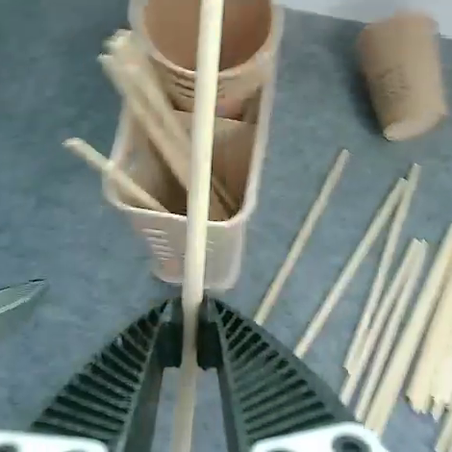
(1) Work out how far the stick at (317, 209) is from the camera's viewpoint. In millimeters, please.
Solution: 385 millimeters
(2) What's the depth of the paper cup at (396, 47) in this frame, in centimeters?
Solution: 37.2 centimeters
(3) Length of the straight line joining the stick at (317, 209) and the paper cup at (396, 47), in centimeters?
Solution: 15.2 centimeters
